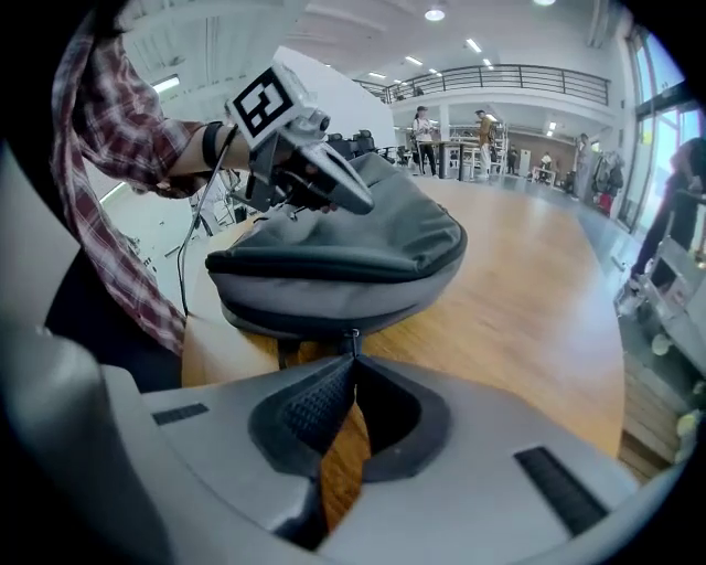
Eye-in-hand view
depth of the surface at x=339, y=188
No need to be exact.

~0.17 meters

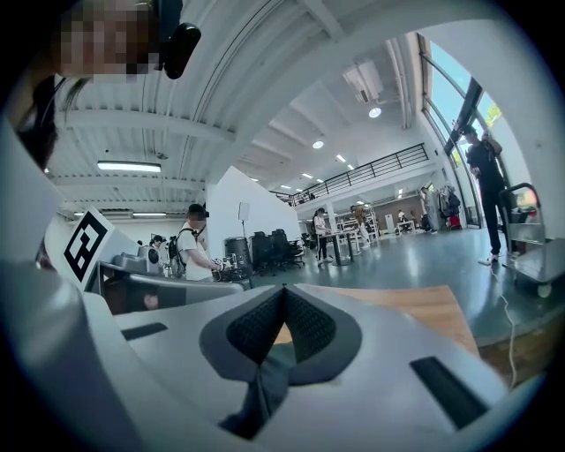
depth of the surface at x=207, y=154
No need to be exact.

~2.22 meters

